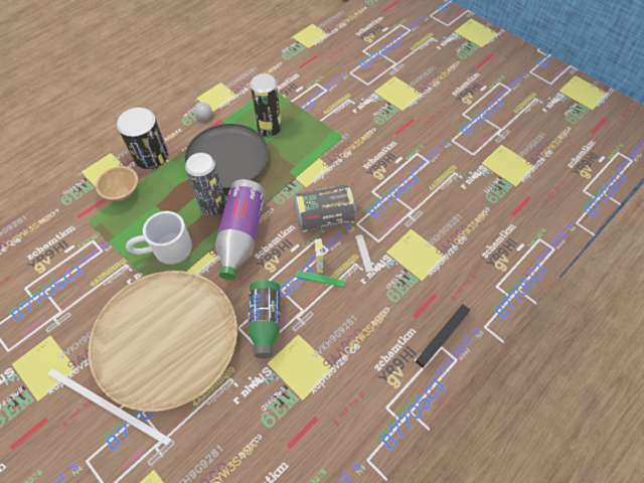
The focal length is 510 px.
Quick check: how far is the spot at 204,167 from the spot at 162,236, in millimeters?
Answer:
175
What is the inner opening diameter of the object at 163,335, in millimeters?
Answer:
240
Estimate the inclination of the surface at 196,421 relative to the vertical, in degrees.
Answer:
90
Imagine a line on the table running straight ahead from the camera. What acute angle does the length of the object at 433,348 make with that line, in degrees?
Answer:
43
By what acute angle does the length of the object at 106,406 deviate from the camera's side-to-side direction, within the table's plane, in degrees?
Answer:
27
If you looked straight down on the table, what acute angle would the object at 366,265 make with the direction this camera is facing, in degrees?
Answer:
12
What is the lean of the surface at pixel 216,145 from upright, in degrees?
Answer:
90
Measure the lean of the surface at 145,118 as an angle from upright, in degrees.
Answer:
89
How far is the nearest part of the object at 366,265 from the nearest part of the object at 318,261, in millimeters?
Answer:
74
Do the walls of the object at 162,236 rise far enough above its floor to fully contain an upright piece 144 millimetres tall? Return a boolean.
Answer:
false
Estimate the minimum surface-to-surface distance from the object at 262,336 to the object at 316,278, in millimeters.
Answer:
43
